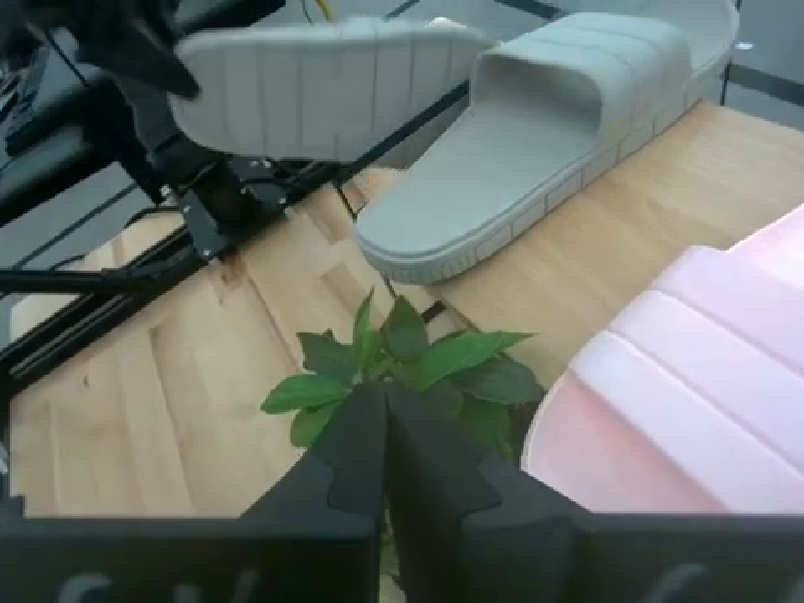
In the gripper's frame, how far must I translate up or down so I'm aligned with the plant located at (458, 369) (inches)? Down 2.1 in.
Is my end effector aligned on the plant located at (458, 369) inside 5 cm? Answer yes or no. No.
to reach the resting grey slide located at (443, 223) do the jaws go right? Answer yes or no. Yes.
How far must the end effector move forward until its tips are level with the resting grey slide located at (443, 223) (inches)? 8.1 in.
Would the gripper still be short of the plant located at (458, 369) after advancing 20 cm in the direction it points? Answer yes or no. No.
